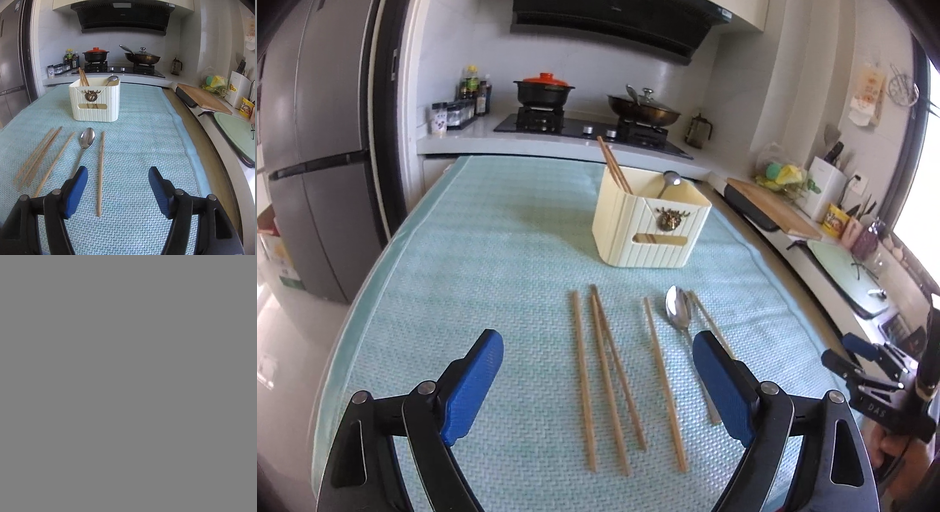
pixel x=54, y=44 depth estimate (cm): 78.8
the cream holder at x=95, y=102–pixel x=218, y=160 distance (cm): 42.9
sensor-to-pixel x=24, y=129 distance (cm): 33.2
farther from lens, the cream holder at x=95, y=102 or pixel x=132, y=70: pixel x=132, y=70
